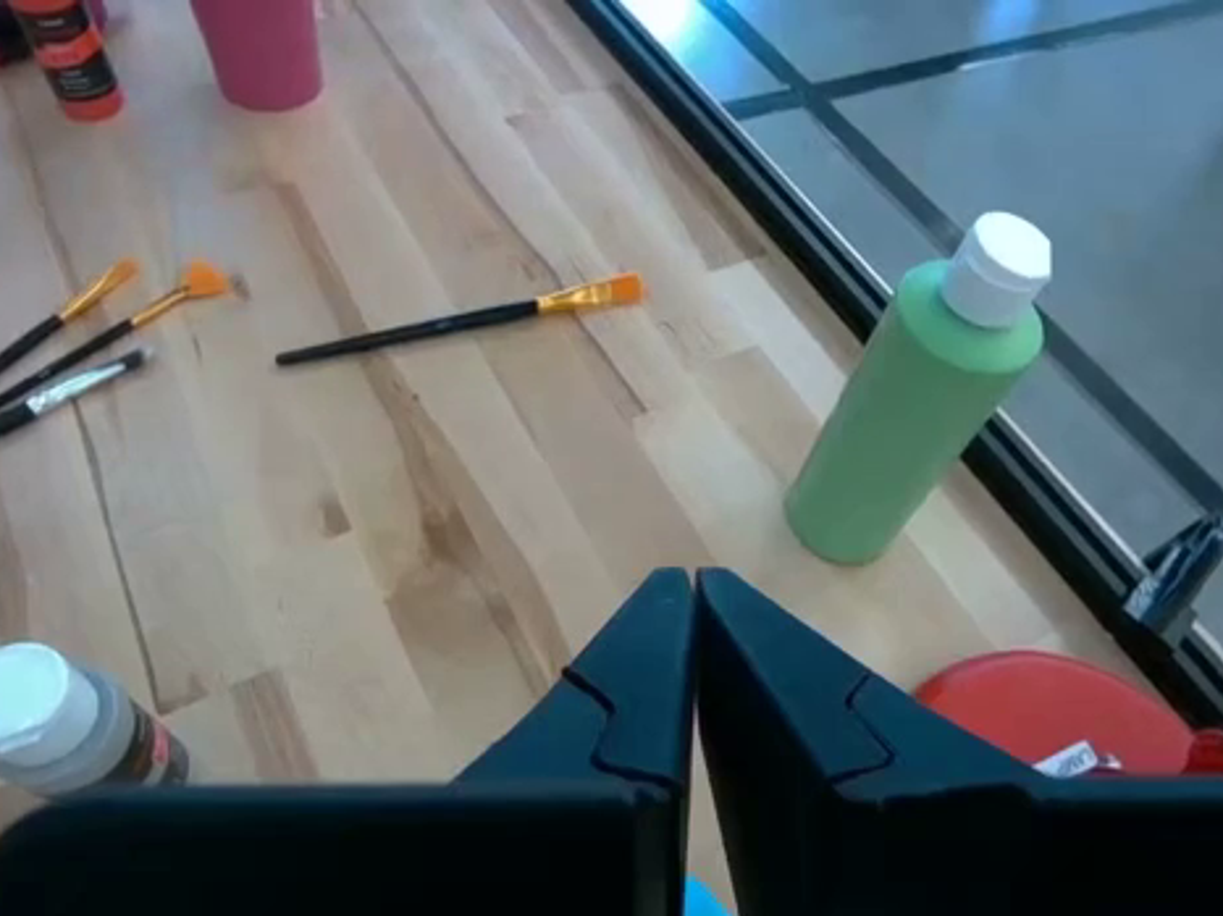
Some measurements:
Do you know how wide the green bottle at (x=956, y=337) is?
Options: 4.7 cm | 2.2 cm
4.7 cm
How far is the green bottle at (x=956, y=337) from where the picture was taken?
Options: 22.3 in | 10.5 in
10.5 in
